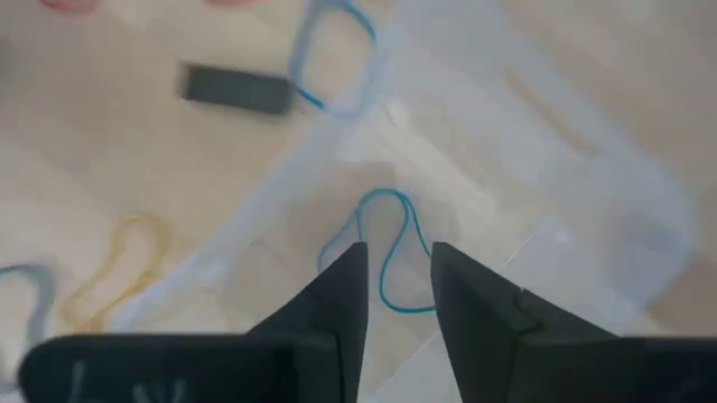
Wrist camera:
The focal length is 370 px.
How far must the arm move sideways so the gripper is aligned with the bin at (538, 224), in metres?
0.097 metres right

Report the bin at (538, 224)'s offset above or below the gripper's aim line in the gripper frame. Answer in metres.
0.033 metres down

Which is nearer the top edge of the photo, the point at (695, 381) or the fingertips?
the fingertips

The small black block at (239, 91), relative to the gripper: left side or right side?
left

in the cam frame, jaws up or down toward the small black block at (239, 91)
up

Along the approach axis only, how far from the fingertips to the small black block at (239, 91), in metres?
around 0.123 metres

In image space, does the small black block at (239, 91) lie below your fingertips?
no

